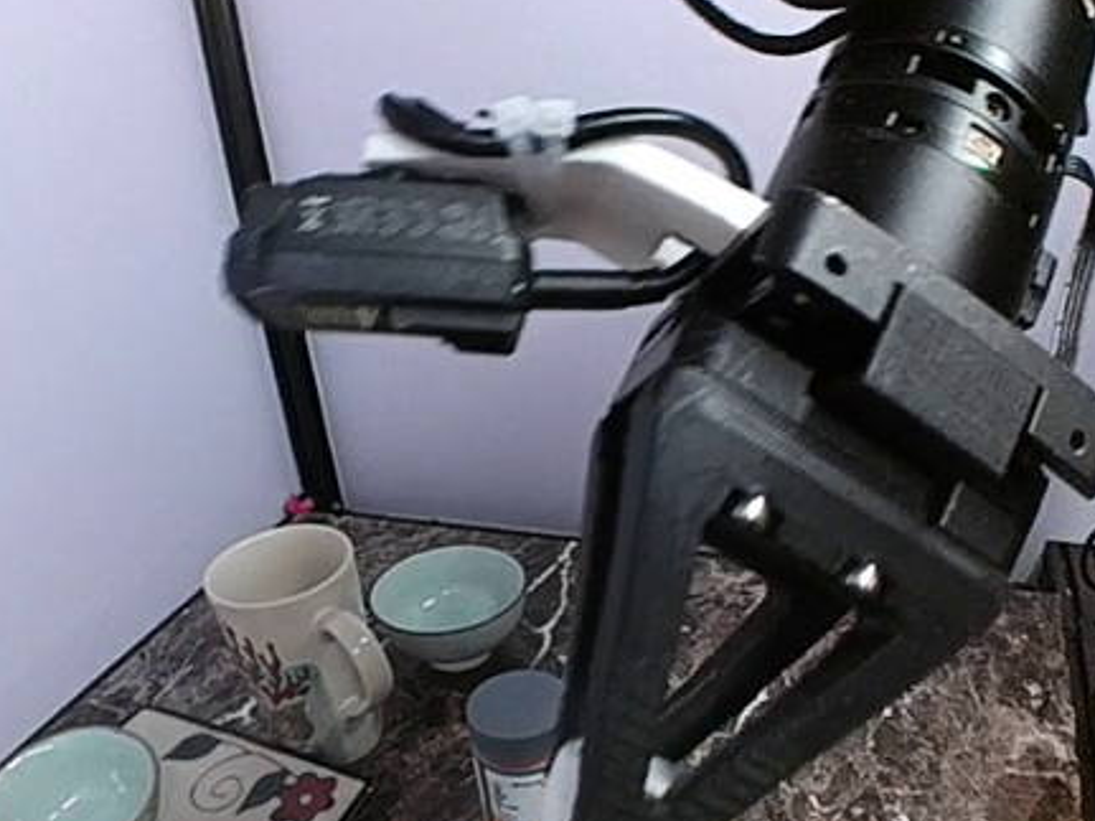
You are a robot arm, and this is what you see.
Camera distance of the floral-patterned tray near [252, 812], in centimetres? roughly 50.8 centimetres
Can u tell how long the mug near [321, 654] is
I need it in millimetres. roughly 155 millimetres
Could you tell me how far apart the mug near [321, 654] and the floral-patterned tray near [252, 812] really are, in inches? roughly 4.5 inches
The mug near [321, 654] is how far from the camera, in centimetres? roughly 49.4 centimetres
